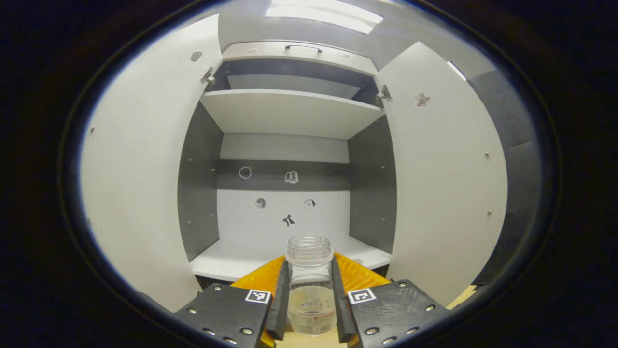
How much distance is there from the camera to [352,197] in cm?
57.4

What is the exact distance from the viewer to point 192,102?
0.731 ft

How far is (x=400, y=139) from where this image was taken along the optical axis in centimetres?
31.8

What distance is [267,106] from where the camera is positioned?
361mm

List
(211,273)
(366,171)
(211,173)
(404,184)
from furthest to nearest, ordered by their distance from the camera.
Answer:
1. (366,171)
2. (211,173)
3. (404,184)
4. (211,273)

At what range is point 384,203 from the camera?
388 millimetres

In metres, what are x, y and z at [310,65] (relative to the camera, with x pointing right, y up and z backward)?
(0.005, 0.392, -0.362)

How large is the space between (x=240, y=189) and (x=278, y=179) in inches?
5.66

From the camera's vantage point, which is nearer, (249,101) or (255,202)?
(249,101)

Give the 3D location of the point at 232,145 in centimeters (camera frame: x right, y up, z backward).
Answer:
(-28.0, 12.9, -50.9)

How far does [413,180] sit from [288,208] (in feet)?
1.336

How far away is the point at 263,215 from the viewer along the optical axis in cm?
50.7

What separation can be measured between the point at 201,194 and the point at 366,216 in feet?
1.673

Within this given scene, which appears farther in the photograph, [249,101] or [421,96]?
[249,101]

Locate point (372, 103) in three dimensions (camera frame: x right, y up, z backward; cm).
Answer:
(20.5, 26.9, -42.0)

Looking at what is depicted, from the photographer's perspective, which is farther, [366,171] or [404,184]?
[366,171]

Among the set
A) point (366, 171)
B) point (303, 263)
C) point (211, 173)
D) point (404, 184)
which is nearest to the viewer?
point (303, 263)

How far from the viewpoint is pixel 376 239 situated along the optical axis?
0.405 m

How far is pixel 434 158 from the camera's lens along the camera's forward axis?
0.733 ft

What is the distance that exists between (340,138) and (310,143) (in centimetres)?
13.5

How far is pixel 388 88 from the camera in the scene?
1.081 feet

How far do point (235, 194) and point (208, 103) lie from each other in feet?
1.137

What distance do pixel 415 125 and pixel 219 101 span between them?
0.476 m
